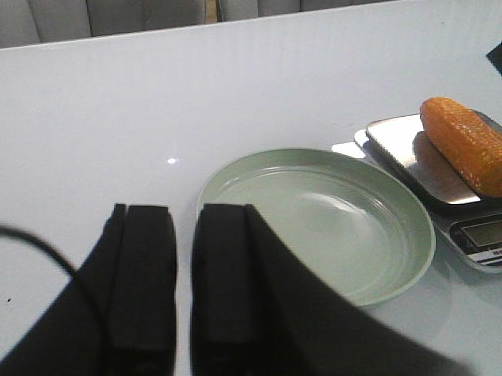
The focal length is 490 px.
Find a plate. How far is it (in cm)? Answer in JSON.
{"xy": [345, 216], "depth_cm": 45.4}
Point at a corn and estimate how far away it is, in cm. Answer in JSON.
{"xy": [465, 140], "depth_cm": 43.5}
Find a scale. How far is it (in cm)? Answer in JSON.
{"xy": [394, 143], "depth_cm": 49.3}
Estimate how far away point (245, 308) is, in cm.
8.4
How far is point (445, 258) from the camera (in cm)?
41.1
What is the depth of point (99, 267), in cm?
8.8
